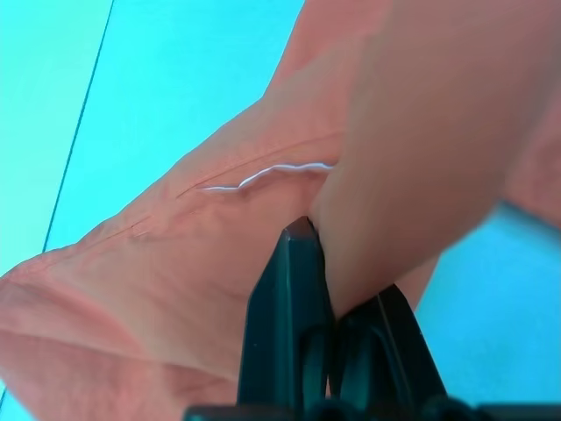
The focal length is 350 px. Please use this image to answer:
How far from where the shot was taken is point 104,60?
274 mm

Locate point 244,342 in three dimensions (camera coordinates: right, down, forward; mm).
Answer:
(-6, 23, 61)

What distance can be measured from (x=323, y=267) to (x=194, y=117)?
0.189 m

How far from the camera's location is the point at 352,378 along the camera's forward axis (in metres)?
0.064

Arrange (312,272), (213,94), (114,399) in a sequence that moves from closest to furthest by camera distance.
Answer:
(312,272)
(114,399)
(213,94)

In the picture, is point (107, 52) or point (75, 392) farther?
point (107, 52)

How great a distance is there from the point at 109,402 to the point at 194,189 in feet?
0.333

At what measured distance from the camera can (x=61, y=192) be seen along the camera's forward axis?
24.9 centimetres

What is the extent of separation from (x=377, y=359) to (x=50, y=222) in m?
0.255

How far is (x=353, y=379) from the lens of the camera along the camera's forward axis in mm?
64

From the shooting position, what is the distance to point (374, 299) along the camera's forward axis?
0.216ft

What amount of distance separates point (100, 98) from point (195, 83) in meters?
0.084

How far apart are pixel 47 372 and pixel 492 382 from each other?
0.199m

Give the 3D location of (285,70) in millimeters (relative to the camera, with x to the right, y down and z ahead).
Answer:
(2, -68, 166)

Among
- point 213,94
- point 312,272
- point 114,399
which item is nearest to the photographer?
point 312,272

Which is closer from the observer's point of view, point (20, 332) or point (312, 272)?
point (312, 272)

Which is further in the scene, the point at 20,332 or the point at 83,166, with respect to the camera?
the point at 83,166

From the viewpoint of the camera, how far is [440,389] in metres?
0.056

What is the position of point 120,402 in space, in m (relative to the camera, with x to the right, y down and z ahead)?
(-0.067, 0.079, 0.143)

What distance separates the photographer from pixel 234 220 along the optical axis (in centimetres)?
11.5

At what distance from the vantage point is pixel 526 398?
14.0 cm

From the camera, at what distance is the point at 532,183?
14.4cm

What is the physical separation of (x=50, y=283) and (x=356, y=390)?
0.514 ft
